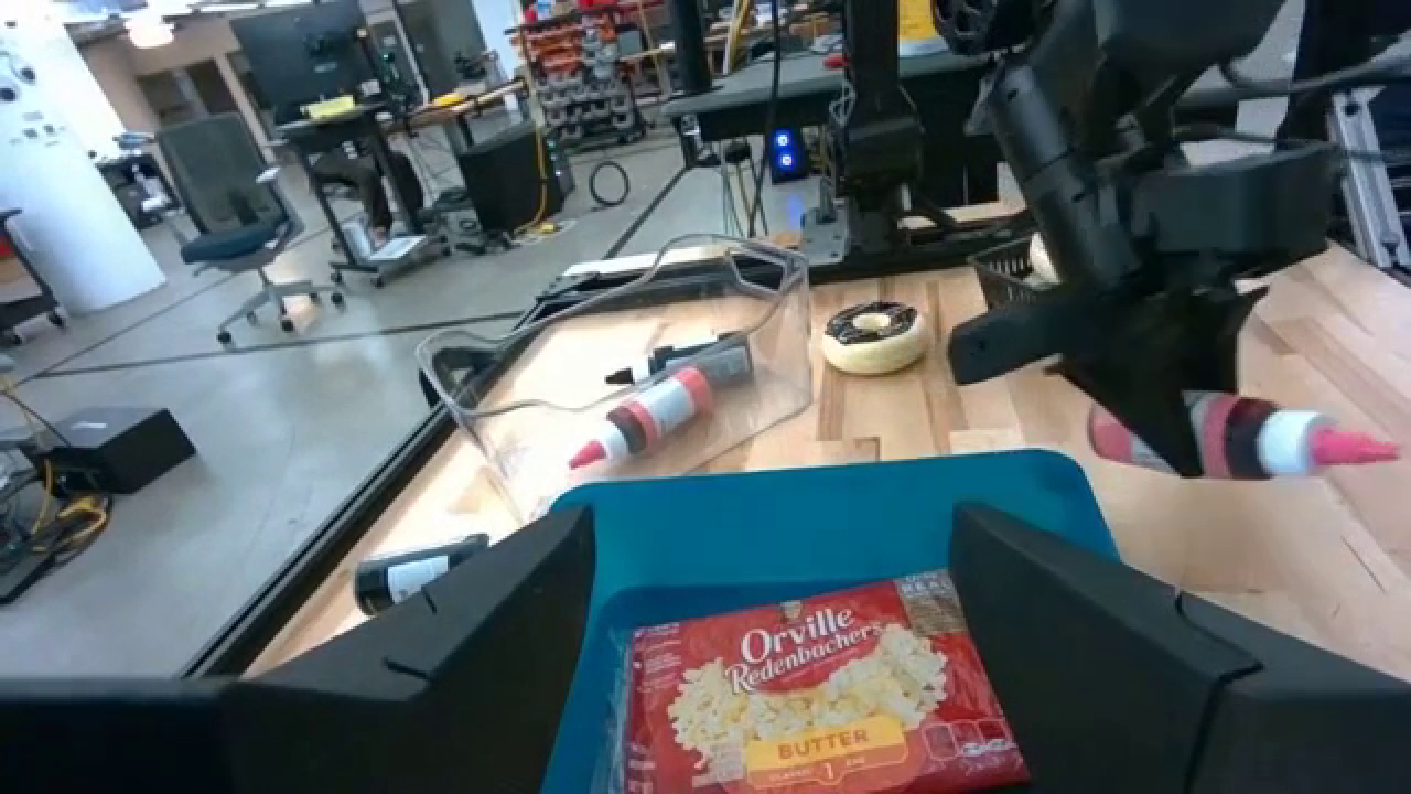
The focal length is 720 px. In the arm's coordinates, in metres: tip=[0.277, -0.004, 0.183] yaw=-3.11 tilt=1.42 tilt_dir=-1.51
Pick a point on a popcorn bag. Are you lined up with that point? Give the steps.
Popcorn bag: pixel (816, 689)
Going straight down, the gripper lands: below the picture
Offset right in the picture ≈ -0.005 m
Offset up in the picture ≈ 0.116 m
Picture right, in the arm's axes = (cos(yaw), sin(yaw)) = (cos(-3.11), sin(-3.11)) = (-1.000, -0.032)
Picture up, in the arm's axes = (-sin(yaw), cos(yaw)) = (0.032, -1.000)
Move = offset right * picture right + offset up * picture up = -0.005 * (-1.000, -0.032) + 0.116 * (0.032, -1.000) = (0.009, -0.116) m
Goal = tip + move = (0.277, -0.004) + (0.009, -0.116) = (0.286, -0.120) m
Distance to move = sqrt(0.009^2 + (-0.116)^2) = 0.116 m
Lined up (within 0.02 m)? 0.116 >= 0.02, so no
